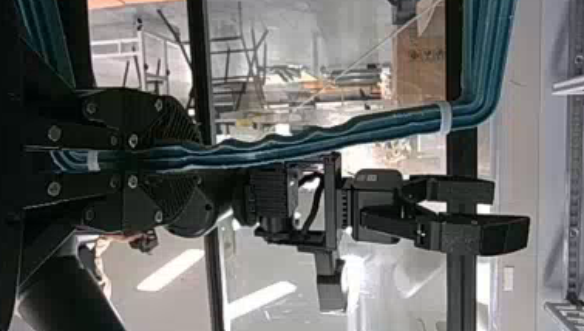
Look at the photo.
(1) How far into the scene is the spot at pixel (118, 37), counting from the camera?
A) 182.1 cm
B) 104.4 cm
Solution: A
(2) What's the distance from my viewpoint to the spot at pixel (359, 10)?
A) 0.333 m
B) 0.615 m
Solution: B
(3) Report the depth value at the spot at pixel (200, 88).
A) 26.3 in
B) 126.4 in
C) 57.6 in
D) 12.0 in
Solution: A
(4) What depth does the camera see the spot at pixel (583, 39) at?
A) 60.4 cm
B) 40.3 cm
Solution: B
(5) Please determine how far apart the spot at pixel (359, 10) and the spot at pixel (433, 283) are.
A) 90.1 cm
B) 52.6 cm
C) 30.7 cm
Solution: B
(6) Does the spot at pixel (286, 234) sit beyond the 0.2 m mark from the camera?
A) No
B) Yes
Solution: B
